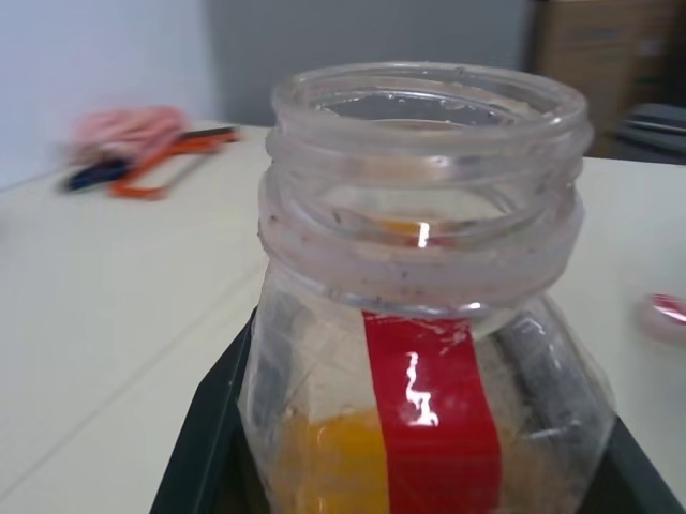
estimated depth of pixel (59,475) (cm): 20
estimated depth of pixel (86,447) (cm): 21
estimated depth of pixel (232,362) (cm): 7
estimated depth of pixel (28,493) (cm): 19
